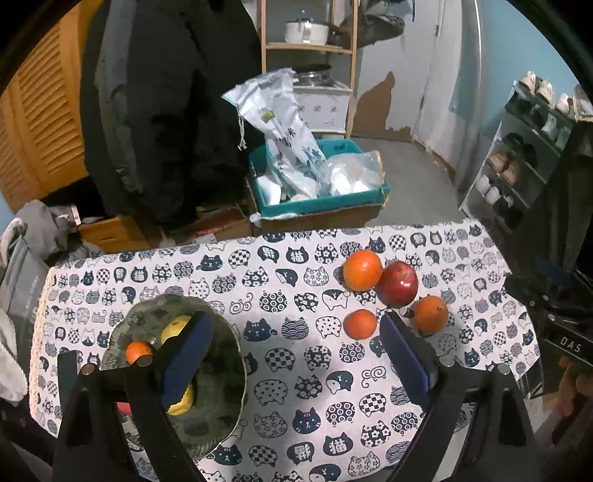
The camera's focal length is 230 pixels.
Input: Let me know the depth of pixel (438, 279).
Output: It's roughly 39.0 centimeters from the lens.
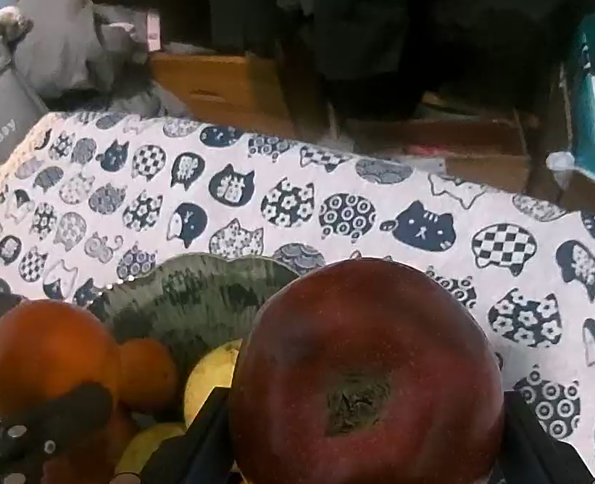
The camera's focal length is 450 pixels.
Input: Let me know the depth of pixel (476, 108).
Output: It's roughly 64.5 centimeters from the lens.
